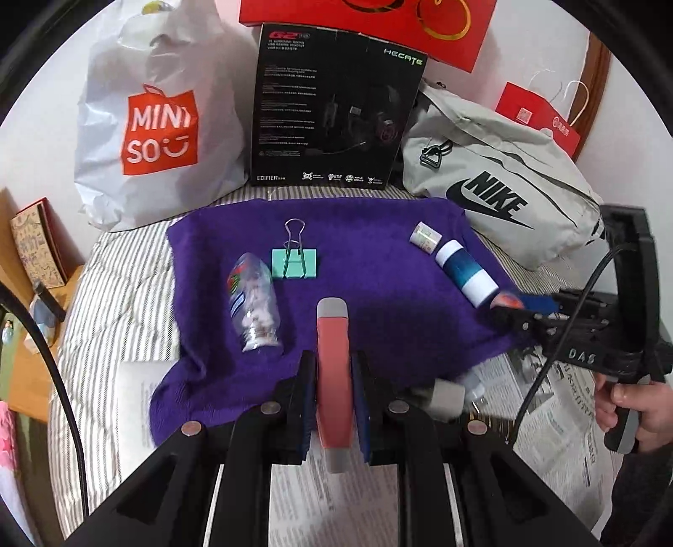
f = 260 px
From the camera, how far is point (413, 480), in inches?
About 1.8 inches from the camera.
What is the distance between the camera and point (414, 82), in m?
Somewhere near 0.244 meters.
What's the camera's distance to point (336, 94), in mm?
Maybe 249 millimeters.
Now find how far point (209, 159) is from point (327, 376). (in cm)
Around 26.0 centimeters.
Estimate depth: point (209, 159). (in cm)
About 23.5 centimeters from the camera.
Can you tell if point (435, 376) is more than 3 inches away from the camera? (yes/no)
yes
